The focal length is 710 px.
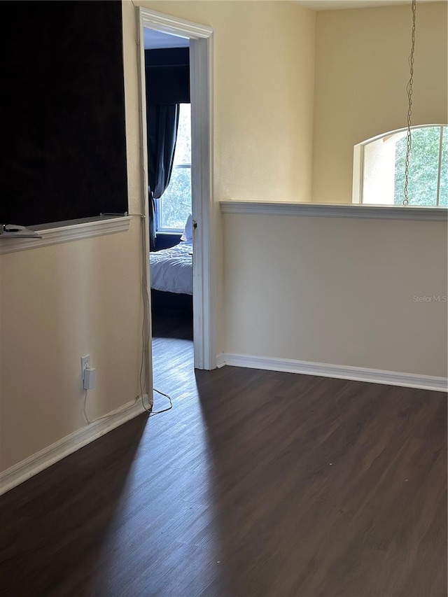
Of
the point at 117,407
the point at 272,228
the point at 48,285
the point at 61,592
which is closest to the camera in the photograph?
the point at 61,592

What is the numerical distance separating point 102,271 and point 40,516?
1.25 m

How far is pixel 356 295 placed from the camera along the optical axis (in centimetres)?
432

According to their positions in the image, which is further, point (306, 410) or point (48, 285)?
point (306, 410)

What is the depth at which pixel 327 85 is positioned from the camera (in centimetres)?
609

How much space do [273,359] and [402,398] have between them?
90cm

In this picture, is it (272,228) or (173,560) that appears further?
(272,228)

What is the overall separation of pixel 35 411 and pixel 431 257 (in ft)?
7.78

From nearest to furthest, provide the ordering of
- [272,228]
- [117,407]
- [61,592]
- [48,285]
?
[61,592] → [48,285] → [117,407] → [272,228]

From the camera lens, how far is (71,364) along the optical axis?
338 centimetres

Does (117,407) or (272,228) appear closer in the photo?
(117,407)

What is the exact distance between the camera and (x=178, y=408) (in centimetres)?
396

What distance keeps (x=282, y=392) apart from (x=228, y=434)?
684mm

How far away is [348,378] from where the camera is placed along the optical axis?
4.39 meters

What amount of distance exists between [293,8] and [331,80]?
2.65 ft

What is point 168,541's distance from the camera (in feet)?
8.56

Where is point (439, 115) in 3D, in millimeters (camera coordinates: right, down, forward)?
(1749, -1484, 5758)

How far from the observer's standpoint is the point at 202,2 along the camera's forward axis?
414 centimetres

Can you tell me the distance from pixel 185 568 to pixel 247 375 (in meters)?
2.13

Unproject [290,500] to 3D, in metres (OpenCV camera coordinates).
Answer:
(0.27, 0.83, 2.92)

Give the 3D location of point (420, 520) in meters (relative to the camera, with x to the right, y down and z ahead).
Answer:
(0.76, 0.86, 2.75)

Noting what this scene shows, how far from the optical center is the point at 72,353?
3379 millimetres

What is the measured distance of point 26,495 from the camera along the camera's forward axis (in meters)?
2.97
